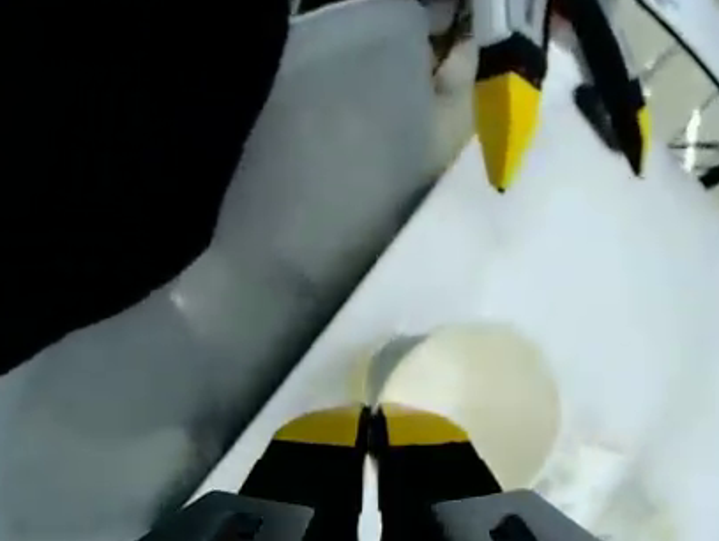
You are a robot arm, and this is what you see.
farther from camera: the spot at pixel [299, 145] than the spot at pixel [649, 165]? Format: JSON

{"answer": false}

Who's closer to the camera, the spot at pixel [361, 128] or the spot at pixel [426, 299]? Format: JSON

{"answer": "spot at pixel [361, 128]"}

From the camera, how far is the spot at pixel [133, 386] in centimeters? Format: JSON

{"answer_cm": 20.5}

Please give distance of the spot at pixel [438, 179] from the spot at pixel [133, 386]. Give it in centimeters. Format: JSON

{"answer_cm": 29.0}

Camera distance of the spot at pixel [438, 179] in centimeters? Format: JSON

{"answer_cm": 31.7}

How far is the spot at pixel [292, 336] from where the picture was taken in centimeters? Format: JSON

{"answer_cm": 29.4}

